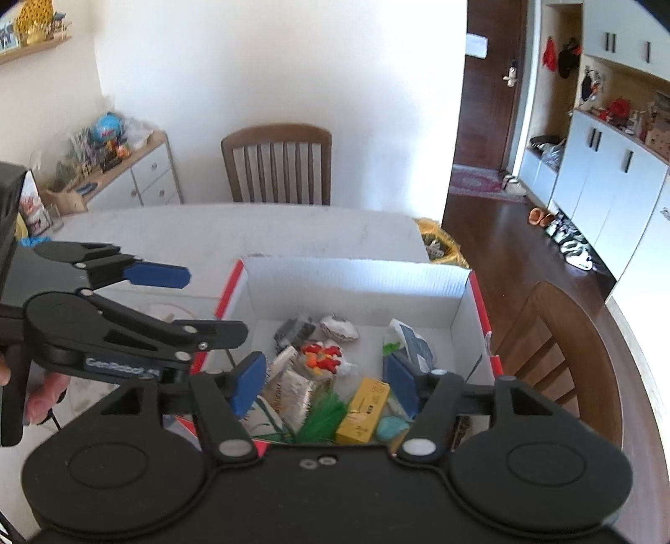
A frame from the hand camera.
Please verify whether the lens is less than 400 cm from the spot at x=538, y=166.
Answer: yes
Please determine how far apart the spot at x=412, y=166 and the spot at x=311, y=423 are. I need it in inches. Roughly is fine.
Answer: about 48 in
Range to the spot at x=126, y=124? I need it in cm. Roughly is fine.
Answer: about 107 cm
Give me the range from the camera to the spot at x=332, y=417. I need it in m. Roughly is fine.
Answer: about 0.30 m
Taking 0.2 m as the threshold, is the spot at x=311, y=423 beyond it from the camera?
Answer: yes
